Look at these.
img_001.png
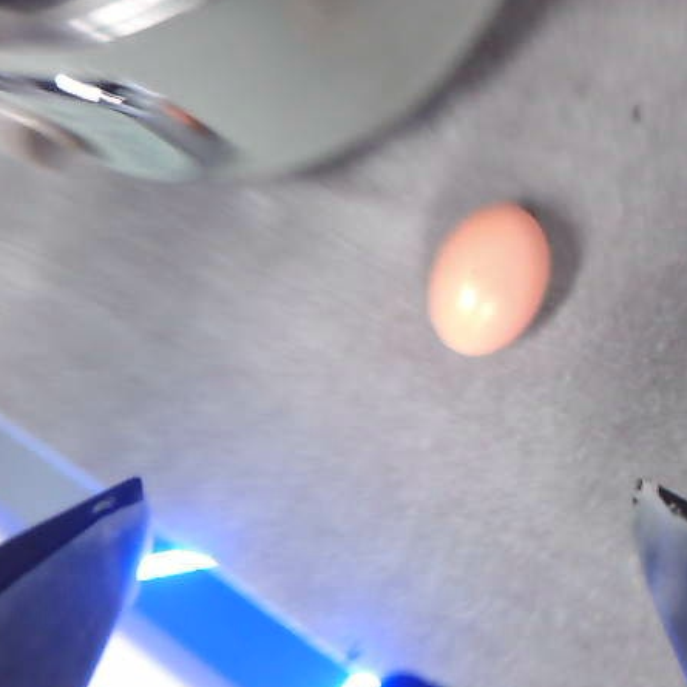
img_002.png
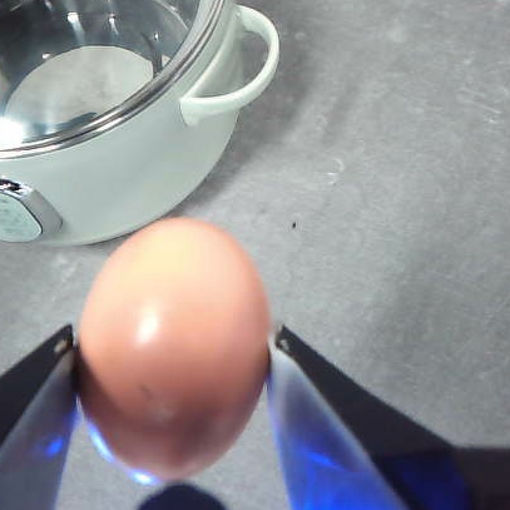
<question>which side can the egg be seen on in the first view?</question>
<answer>Right</answer>
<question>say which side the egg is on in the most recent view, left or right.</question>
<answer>Left</answer>
